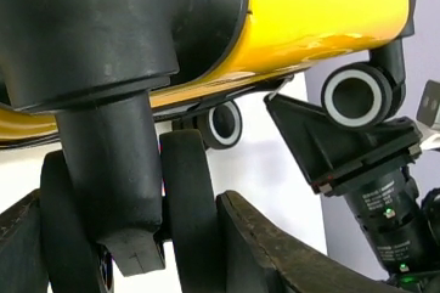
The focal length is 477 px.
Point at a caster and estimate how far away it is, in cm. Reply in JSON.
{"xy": [186, 231], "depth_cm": 12.3}
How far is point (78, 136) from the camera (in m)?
0.112
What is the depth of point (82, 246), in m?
0.121
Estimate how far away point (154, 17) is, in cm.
10.5
